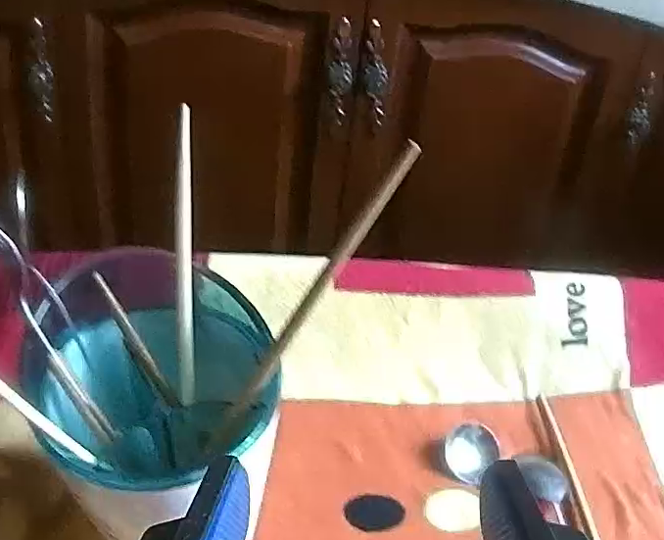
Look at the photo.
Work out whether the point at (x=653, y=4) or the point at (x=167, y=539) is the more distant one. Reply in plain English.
Out of the point at (x=653, y=4) and the point at (x=167, y=539), the one further from the camera is the point at (x=653, y=4).
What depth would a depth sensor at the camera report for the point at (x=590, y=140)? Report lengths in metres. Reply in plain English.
The estimated depth of the point at (x=590, y=140) from the camera is 0.826 meters.
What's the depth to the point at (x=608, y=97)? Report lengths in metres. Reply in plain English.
From where the picture was taken, the point at (x=608, y=97) is about 0.788 meters away.
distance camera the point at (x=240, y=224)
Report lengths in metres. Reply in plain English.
From the viewpoint of this photo, the point at (x=240, y=224) is 0.878 meters away.
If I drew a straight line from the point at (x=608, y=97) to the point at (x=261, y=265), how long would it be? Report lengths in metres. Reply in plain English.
In the real scene, the point at (x=608, y=97) and the point at (x=261, y=265) are separated by 0.616 meters, point to point.
